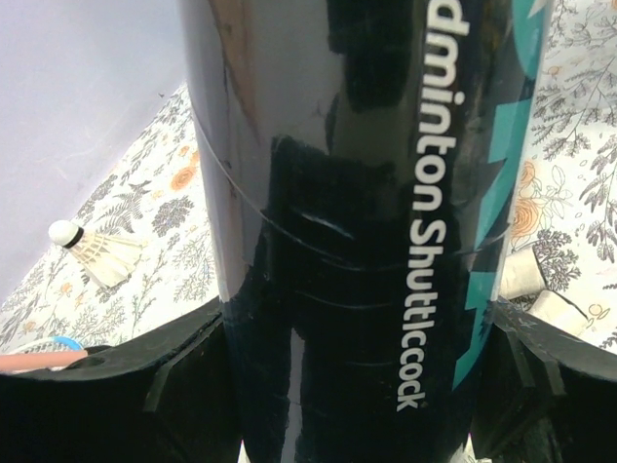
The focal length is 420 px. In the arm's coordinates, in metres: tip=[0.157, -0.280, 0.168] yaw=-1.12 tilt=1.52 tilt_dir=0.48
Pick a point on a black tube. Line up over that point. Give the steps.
Black tube: at (360, 92)
Going straight down, the gripper lands at: (460, 399)
Gap right in the picture ≈ 0.039 m, ignoring height (the point only appears left of the landing spot because of the viewpoint)
Gap up in the picture ≈ -0.025 m, ignoring height (the point only appears above the landing spot because of the viewpoint)
Picture right, in the arm's axes = (cos(yaw), sin(yaw)) = (cos(-1.12), sin(-1.12)) = (0.436, -0.900)
Picture up, in the arm's axes = (-sin(yaw), cos(yaw)) = (0.900, 0.436)
Move = gap right × picture right + gap up × picture up = 0.039 × (0.436, -0.900) + (-0.025) × (0.900, 0.436) = (-0.005, -0.046) m
Goal = tip + move = (0.157, -0.280) + (-0.005, -0.046) = (0.152, -0.326) m
Length of the move = √((-0.005)² + (-0.046)²) = 0.046 m
Lined up to begin with (within 0.02 m)? 0.046 ≥ 0.02, so no
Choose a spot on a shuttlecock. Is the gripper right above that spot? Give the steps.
Shuttlecock: at (107, 253)
Going straight down, the gripper lands at: (460, 399)
Gap right in the picture ≈ -0.359 m
Gap up in the picture ≈ 0.179 m
Picture right, in the arm's axes = (cos(yaw), sin(yaw)) = (cos(-1.12), sin(-1.12)) = (0.436, -0.900)
Picture up, in the arm's axes = (-sin(yaw), cos(yaw)) = (0.900, 0.436)
Move = gap right × picture right + gap up × picture up = -0.359 × (0.436, -0.900) + 0.179 × (0.900, 0.436) = (0.005, 0.401) m
Goal = tip + move = (0.157, -0.280) + (0.005, 0.401) = (0.162, 0.121) m
Length of the move = √(0.005² + 0.401²) = 0.401 m
Lined up (within 0.02 m)? 0.401 ≥ 0.02, so no
